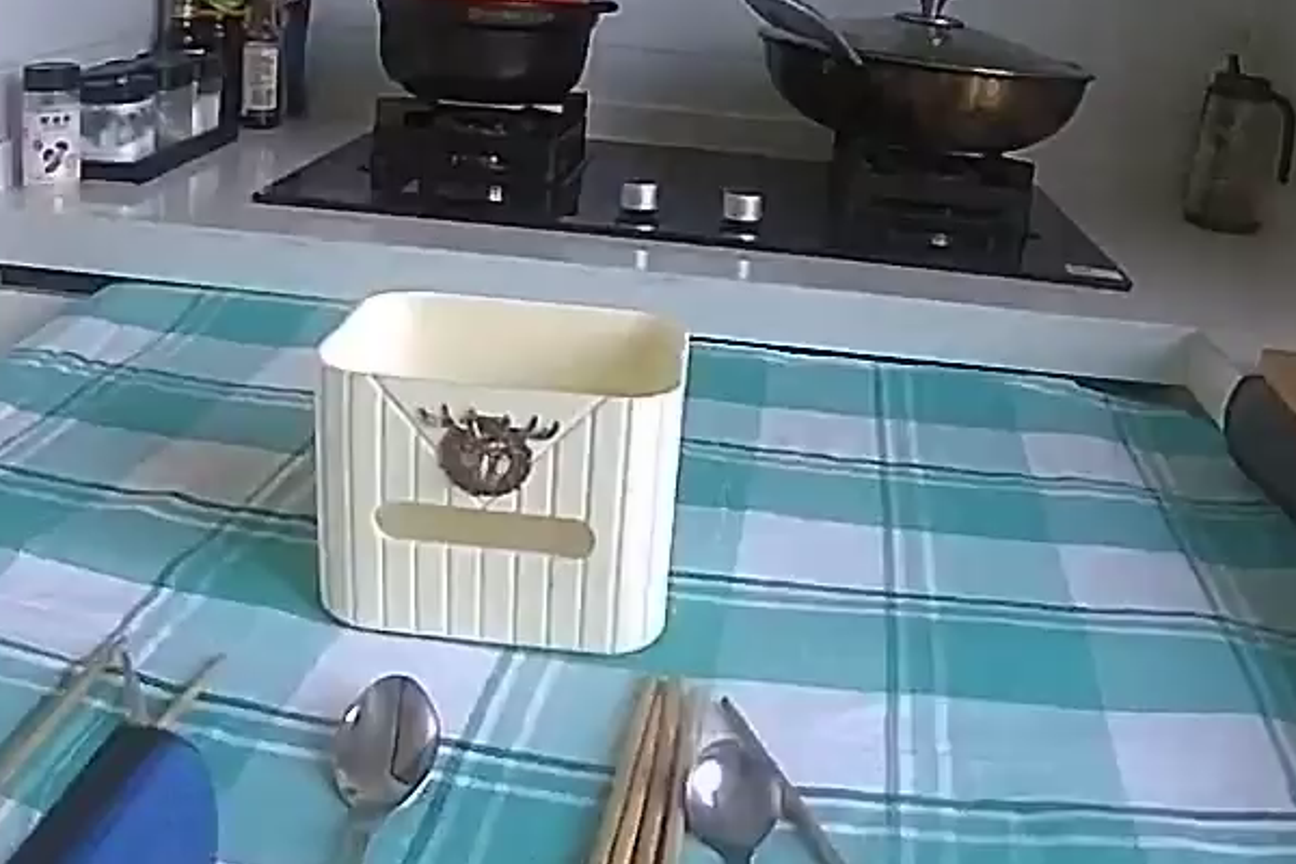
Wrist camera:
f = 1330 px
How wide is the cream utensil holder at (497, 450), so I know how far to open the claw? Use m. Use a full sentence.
The true width of the cream utensil holder at (497, 450) is 0.154 m.
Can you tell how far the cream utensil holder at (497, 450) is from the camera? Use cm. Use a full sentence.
The cream utensil holder at (497, 450) has a depth from the camera of 54.0 cm.
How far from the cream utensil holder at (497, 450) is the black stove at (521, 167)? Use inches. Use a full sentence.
The distance from the black stove at (521, 167) to the cream utensil holder at (497, 450) is 27.3 in.
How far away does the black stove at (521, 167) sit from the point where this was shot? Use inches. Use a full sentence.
The black stove at (521, 167) is at a depth of 47.0 in.
